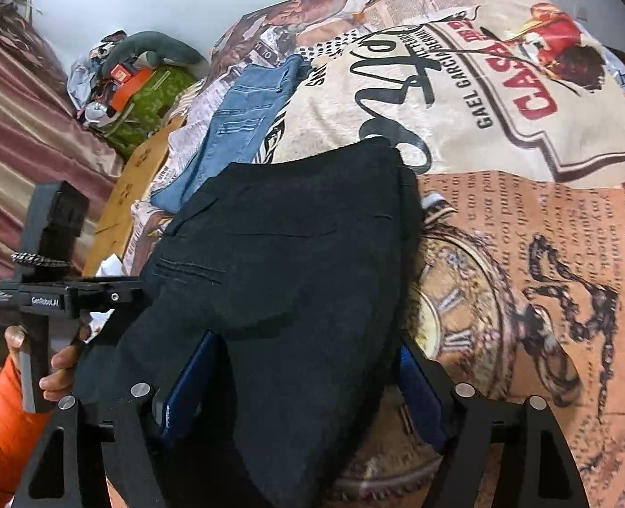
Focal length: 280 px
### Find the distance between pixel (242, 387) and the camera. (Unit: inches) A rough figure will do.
4 in

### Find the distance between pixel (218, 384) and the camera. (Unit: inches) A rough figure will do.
4 in

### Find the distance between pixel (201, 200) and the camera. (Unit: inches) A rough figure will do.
8 in

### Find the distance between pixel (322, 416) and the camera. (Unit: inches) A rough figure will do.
3 in

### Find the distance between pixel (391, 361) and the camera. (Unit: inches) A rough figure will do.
4 in

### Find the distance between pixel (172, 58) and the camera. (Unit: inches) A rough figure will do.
44 in

